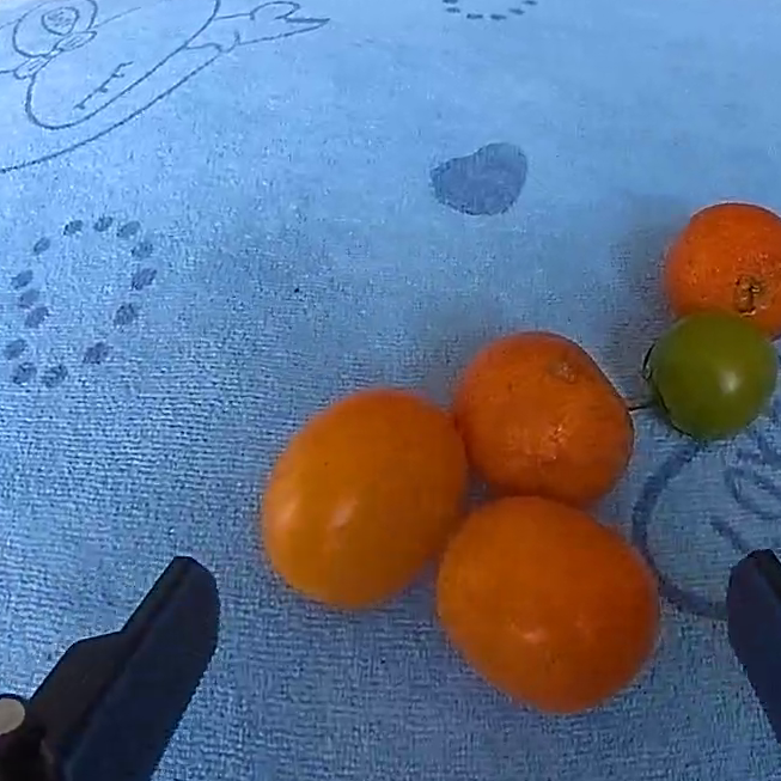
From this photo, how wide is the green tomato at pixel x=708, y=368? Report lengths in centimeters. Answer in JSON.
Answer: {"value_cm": 2.9}
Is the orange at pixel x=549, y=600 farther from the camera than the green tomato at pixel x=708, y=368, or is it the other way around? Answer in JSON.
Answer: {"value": "green tomato"}
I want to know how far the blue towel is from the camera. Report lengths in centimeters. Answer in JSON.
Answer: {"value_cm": 17.8}
